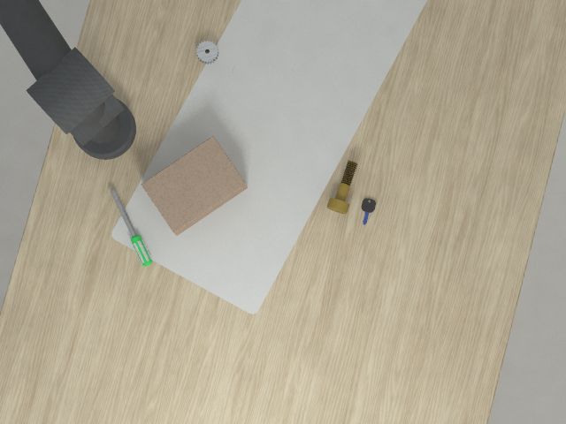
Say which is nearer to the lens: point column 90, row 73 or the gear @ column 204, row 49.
Point column 90, row 73.

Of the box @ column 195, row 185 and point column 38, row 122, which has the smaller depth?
The box @ column 195, row 185.

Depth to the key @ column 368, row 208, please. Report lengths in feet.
5.7 feet.

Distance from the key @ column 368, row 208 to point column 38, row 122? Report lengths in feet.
3.4 feet.

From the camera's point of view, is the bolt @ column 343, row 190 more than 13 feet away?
No.

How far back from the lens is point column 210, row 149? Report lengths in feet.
5.5 feet.

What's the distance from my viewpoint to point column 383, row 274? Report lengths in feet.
5.6 feet.

